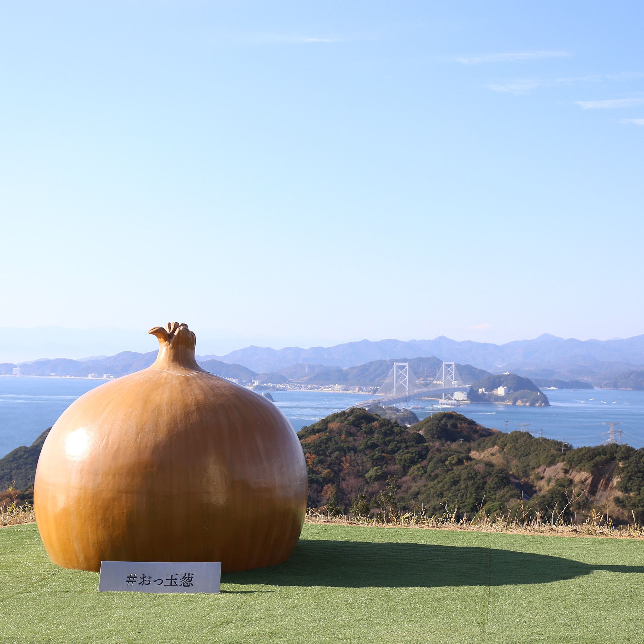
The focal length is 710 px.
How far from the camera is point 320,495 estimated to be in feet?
116

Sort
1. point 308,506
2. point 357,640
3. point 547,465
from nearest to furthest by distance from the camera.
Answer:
point 357,640 → point 308,506 → point 547,465

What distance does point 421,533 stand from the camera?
13.6m

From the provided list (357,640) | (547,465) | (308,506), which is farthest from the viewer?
(547,465)

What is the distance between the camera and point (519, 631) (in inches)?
291

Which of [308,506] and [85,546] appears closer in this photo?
[85,546]

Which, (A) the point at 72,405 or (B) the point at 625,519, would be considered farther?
(B) the point at 625,519

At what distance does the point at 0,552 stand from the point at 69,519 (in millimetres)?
2807

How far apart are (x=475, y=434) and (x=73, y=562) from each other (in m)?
42.7

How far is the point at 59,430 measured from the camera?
9656 millimetres

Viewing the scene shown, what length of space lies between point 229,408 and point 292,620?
2970 millimetres

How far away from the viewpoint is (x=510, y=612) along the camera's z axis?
26.6ft

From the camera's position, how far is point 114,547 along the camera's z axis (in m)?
8.92

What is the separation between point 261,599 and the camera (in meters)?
8.32

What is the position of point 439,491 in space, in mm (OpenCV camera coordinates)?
(5571, 8027, 33688)

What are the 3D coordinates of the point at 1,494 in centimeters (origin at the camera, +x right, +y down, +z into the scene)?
(-1066, 572, 2367)

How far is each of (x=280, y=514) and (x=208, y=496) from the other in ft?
3.86

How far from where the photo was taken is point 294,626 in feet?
24.1

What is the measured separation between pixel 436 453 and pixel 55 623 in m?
34.7

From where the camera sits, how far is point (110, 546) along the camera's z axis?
893cm

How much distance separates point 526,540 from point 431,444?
3117cm

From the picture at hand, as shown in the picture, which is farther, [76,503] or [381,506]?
[381,506]

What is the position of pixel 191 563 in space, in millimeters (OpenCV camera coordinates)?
(-1592, 2941, 8664)
